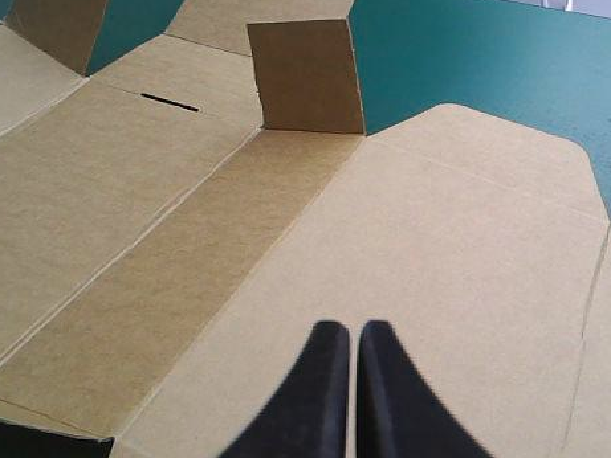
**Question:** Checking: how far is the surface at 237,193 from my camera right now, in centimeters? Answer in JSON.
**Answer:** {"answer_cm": 45.9}

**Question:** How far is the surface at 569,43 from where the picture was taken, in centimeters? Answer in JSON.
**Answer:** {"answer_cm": 64.3}

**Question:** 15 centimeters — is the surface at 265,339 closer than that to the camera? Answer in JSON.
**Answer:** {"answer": false}

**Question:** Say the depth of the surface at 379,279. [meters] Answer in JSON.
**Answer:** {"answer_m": 0.395}

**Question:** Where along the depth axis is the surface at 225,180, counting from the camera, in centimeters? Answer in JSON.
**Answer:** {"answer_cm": 47.1}

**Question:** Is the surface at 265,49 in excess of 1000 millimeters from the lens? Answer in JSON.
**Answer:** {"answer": false}

